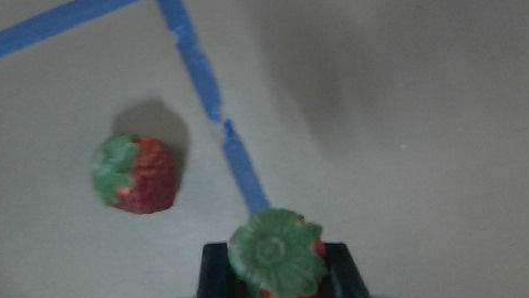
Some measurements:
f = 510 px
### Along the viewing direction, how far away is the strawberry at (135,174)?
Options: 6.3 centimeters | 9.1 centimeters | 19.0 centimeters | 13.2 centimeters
19.0 centimeters

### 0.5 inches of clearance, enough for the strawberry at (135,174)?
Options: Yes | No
No

